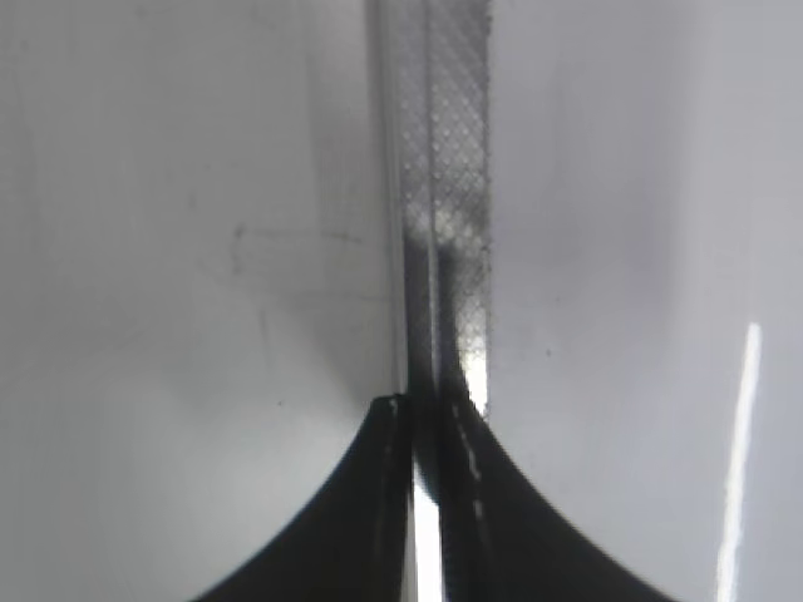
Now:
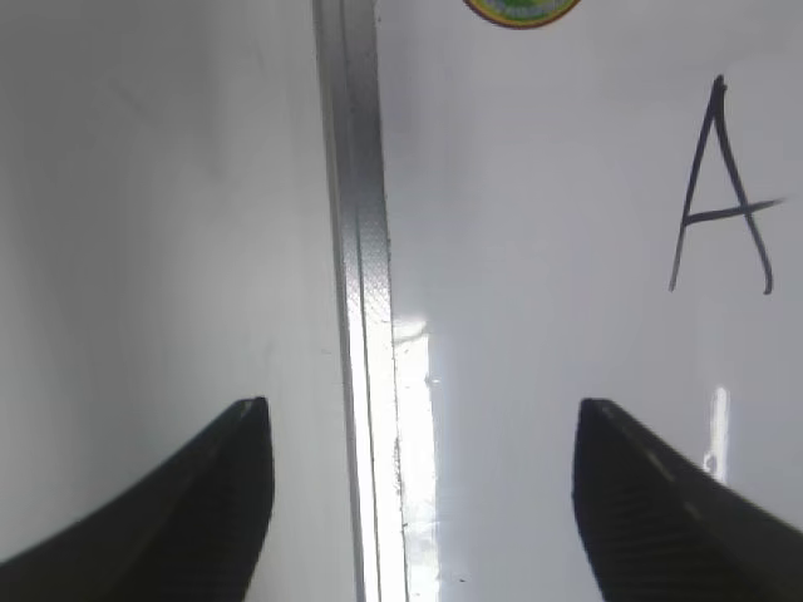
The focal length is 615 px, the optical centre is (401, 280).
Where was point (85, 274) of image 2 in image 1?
out of view
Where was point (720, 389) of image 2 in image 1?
out of view
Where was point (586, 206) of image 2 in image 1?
out of view
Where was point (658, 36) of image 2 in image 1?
out of view
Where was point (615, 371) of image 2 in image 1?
out of view
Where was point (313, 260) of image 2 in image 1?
[324, 18]
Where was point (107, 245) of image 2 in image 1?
out of view
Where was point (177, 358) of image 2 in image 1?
[52, 228]
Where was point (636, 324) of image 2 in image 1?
out of view
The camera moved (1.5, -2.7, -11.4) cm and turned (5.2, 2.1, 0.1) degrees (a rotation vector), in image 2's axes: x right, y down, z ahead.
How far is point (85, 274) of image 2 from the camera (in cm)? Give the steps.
Same point in image 1: out of view, so can't triangulate
Estimated depth ≈ 21.1 cm
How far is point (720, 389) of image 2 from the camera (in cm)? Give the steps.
Same point in image 1: out of view, so can't triangulate
Estimated depth ≈ 25.1 cm
